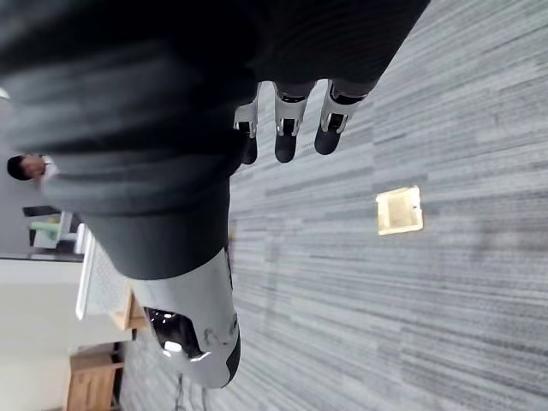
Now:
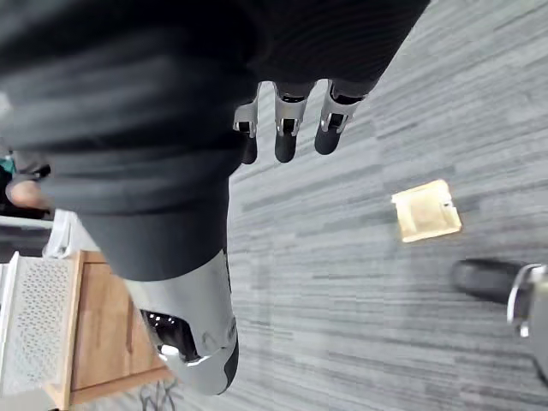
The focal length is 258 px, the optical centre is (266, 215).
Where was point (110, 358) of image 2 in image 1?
hidden
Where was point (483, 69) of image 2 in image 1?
[465, 91]
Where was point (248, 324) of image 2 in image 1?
[260, 288]
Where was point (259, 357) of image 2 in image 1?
[266, 314]
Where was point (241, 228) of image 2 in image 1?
[261, 210]
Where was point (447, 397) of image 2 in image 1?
[391, 356]
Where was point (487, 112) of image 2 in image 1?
[461, 130]
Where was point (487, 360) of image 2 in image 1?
[423, 331]
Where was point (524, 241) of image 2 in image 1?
[467, 243]
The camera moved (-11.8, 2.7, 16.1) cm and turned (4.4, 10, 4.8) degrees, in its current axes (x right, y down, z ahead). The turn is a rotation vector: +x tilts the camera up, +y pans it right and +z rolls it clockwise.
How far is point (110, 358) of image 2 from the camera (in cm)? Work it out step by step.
In image 1: hidden, so can't triangulate
Depth by eye ≈ 75.9 cm
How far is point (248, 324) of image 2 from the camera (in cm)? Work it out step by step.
In image 1: (260, 288)
Lens distortion: small
Without the rotation = (260, 288) rotated by (-4.4, -10, -4.8) degrees = (221, 314)
Parallax in x = 221 − 248 = -27 px
Pixels from centre = 221 − 266 = -45 px
Depth = (focal length × move right − pixels from centre × move ahead) / parallax = (258 × (-11.8) − (-45) × 16.1) / (-27) = (-3044.4 − (-724.5)) / (-27) = -2319.9 / (-27) = 85.9 cm
